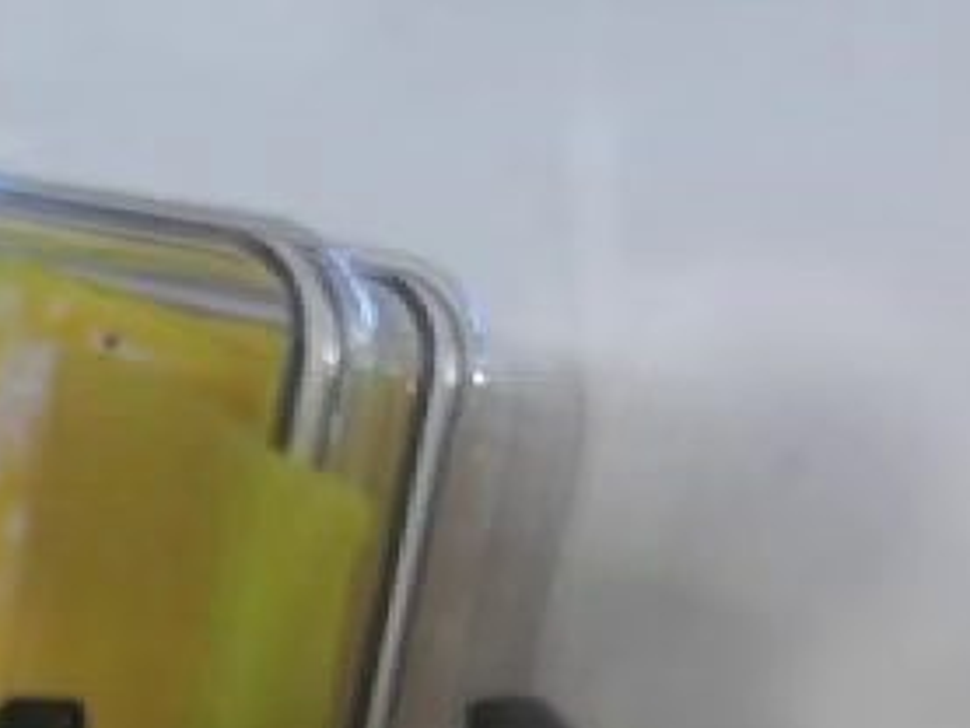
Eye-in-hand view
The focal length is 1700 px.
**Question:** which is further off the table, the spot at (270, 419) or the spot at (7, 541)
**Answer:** the spot at (270, 419)

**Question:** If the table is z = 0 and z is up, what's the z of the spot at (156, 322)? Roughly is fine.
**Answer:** approximately 4 centimeters

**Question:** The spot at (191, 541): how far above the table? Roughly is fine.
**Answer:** approximately 7 centimeters

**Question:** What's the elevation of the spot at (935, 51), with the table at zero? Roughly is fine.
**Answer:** approximately 0 centimeters

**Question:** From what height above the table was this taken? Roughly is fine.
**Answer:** approximately 18 centimeters

